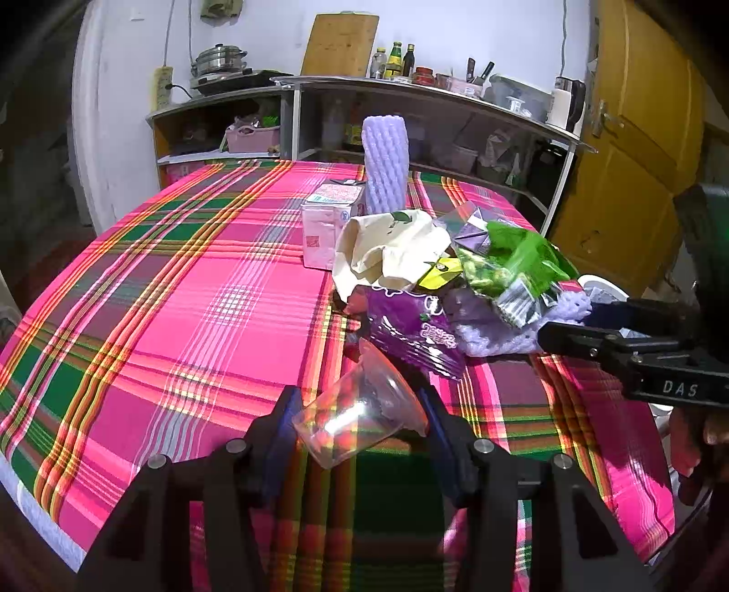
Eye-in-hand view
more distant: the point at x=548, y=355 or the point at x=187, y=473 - The point at x=548, y=355
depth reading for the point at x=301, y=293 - 0.181 metres
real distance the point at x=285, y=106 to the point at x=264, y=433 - 1.042 metres
